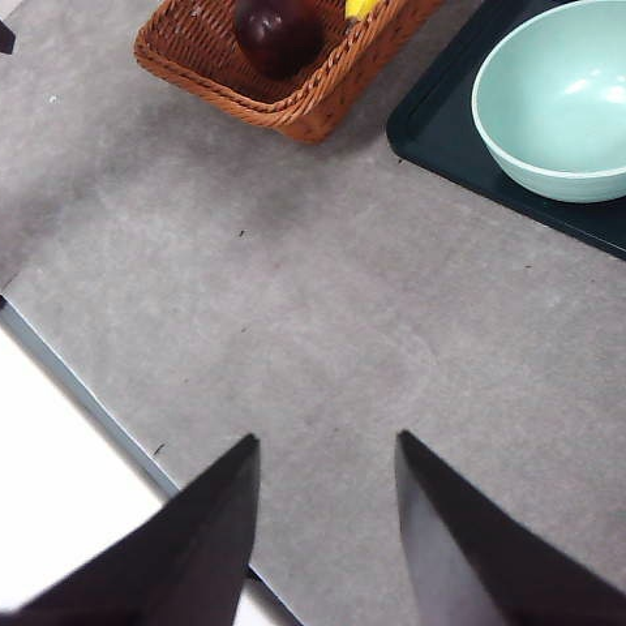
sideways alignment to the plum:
Left 3.4 cm
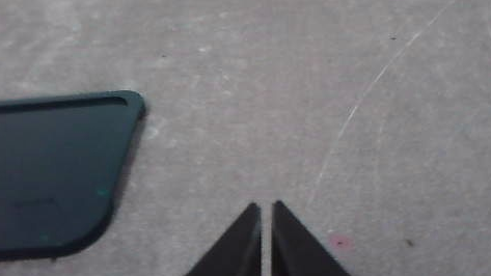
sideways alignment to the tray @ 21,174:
Left 16.4 cm
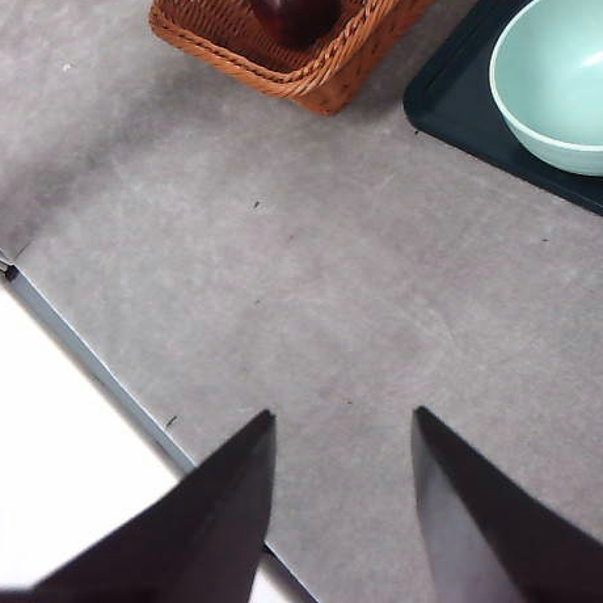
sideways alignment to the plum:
Left 3.5 cm
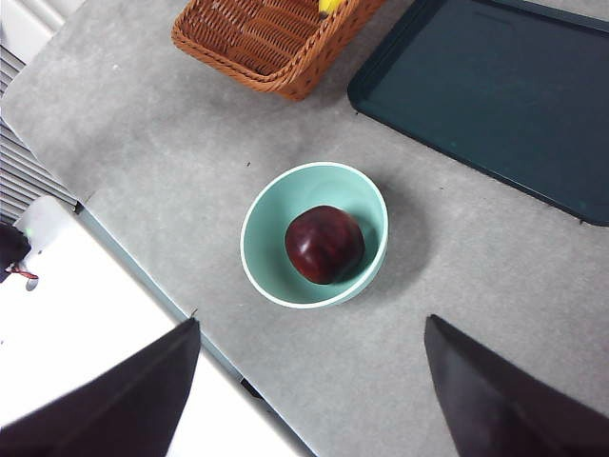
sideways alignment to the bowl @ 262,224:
Left 4.1 cm
